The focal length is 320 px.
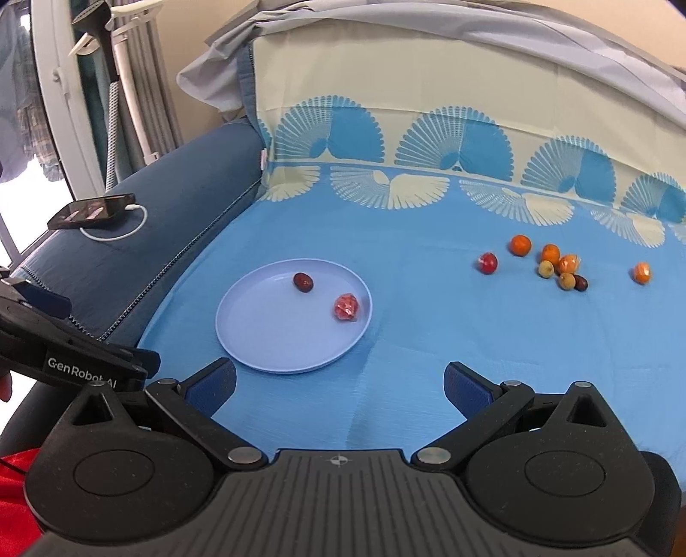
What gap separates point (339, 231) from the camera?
0.560m

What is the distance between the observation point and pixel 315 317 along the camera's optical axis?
0.403 m

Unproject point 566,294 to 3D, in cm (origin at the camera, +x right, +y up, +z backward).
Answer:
(33.6, -1.1, -39.2)

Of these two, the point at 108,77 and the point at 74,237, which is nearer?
the point at 74,237

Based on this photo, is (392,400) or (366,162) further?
(366,162)

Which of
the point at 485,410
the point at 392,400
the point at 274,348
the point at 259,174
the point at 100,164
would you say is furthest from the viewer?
the point at 100,164

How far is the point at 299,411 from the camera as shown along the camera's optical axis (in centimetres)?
30.4

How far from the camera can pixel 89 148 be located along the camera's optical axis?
2.502ft

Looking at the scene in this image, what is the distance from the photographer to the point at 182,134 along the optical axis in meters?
0.984

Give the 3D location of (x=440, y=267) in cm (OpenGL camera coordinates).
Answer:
(14.7, 2.9, -46.3)

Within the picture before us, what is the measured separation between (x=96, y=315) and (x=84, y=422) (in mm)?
347

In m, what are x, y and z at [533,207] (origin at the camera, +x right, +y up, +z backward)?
(0.402, 0.166, -0.571)

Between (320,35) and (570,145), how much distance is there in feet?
2.036

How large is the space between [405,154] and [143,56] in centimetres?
91.7

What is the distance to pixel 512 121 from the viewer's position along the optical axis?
1.831ft

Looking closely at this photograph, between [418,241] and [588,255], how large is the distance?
1.060 ft

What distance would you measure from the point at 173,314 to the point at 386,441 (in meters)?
0.334

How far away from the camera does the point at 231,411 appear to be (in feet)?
1.007

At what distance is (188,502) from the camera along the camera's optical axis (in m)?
0.040

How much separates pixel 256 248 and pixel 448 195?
40.0cm

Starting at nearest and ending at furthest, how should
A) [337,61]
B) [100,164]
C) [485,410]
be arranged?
1. [485,410]
2. [337,61]
3. [100,164]

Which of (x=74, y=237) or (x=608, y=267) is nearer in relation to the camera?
(x=74, y=237)

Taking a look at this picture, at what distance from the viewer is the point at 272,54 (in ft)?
1.984
